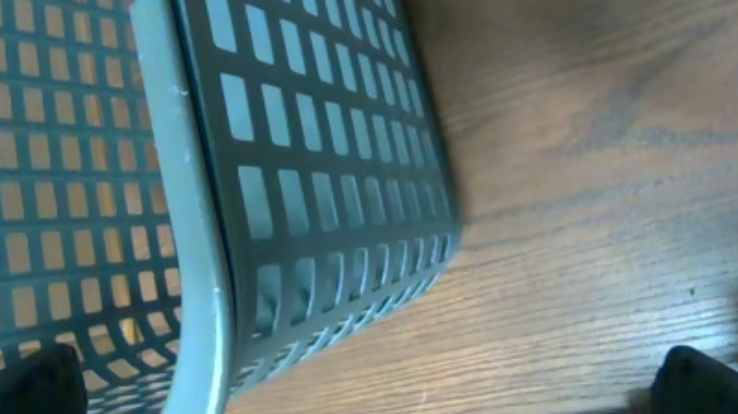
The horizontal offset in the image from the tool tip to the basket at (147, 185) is 7 in to the left.
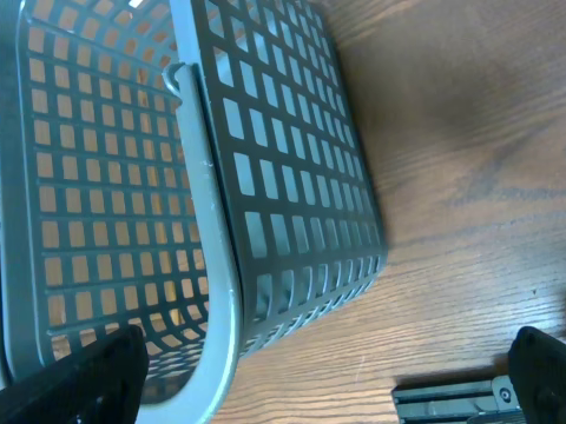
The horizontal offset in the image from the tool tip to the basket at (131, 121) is 8 in to the left.
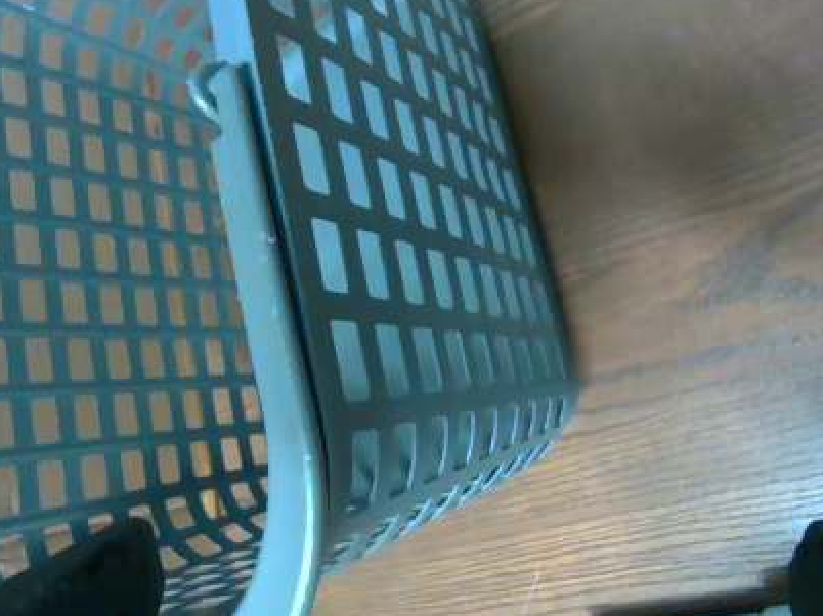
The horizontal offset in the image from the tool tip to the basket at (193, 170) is 7 in to the left.
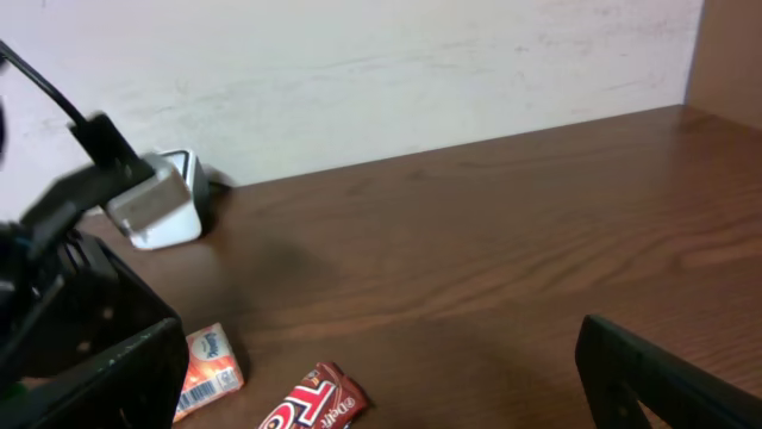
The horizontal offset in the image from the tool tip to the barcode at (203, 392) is 5 in to the left.
